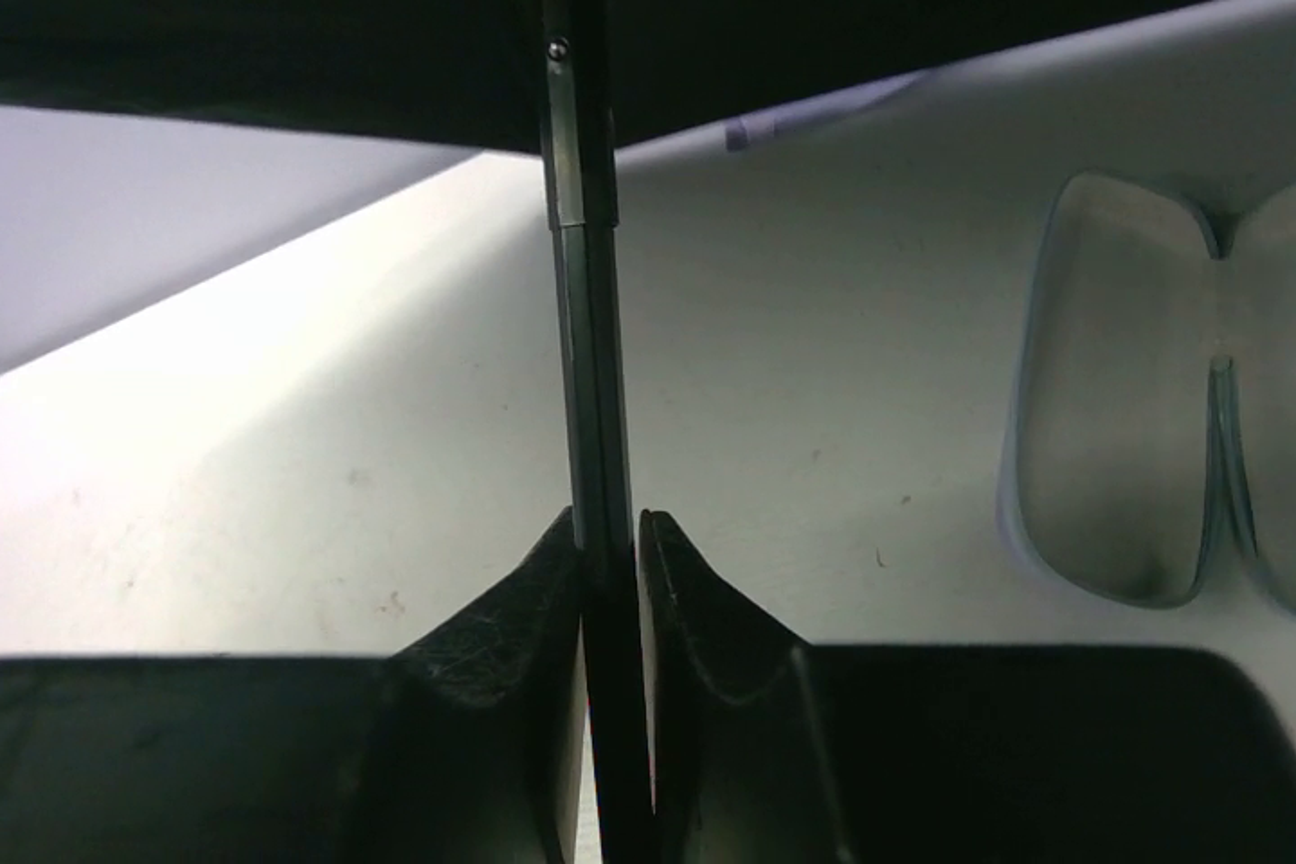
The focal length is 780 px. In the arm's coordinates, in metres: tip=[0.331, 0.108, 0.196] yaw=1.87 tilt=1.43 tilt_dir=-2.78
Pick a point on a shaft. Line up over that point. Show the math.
Shaft: pixel (585, 324)
Spot straight below the gripper: (835, 714)
Offset right in the image ~ 0.019 m (measured parallel to the ground, though from here the point appears left of the landing spot)
Offset up in the image ~ 0.006 m
Image right, in the arm's axes = (cos(yaw), sin(yaw)) = (cos(1.87), sin(1.87)) = (-0.295, 0.956)
Image up, in the arm's axes = (-sin(yaw), cos(yaw)) = (-0.956, -0.295)
Move = offset right * image right + offset up * image up = 0.019 * (-0.295, 0.956) + 0.006 * (-0.956, -0.295) = (-0.011, 0.016) m
Goal = tip + move = (0.331, 0.108) + (-0.011, 0.016) = (0.320, 0.124) m
Distance to move = sqrt((-0.011)**2 + 0.016**2) = 0.019 m
Already lined up (within 0.02 m)? 0.019 < 0.02, so yes
